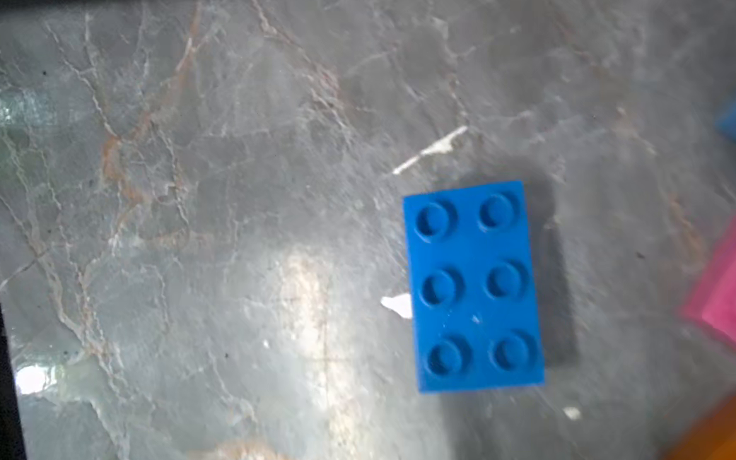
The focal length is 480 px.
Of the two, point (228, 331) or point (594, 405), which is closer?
point (594, 405)

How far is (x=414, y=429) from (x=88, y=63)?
16.4 cm

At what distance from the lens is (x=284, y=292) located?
0.155 m

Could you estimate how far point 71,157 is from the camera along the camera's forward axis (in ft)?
0.613

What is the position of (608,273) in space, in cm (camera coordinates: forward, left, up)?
(12.3, -6.7, -1.1)

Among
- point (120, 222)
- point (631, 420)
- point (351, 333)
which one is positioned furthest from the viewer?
point (120, 222)

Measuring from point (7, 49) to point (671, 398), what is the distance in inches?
9.86

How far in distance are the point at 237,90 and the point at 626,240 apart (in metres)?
0.131

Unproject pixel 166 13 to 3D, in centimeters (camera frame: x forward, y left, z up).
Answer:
(18.0, 6.7, 7.0)

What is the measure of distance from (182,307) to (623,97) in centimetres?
14.9

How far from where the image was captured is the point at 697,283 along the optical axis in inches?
4.50

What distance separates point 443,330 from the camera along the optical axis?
11.8 cm

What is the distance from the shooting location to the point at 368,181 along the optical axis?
0.490ft

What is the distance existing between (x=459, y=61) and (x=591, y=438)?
10.9 centimetres

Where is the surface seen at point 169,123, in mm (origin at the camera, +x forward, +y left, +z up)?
(175, 65, 34)

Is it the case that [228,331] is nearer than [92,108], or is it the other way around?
[228,331]

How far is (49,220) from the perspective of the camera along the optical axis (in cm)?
18.7

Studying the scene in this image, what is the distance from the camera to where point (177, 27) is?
178 millimetres

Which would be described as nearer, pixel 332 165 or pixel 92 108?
pixel 332 165

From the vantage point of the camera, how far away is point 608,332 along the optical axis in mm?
122

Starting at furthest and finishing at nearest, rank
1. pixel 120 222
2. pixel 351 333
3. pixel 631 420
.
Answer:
pixel 120 222
pixel 351 333
pixel 631 420

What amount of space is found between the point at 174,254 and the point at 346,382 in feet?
0.231

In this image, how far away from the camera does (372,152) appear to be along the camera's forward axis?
0.150 meters
